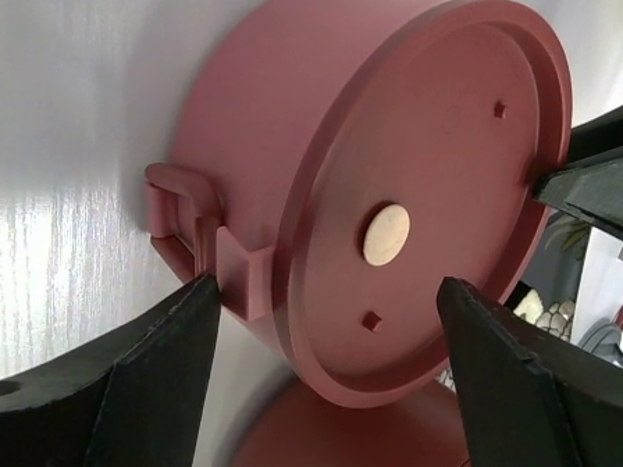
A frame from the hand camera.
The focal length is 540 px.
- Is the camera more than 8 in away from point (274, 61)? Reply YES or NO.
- NO
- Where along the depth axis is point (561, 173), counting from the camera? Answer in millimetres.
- About 211 mm from the camera.
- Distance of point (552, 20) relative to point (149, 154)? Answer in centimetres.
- Around 25 cm.
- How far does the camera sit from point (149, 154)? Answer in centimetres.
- Maybe 18 cm.
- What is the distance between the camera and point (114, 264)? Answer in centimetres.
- Roughly 19 cm.
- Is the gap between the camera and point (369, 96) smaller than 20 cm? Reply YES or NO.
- YES
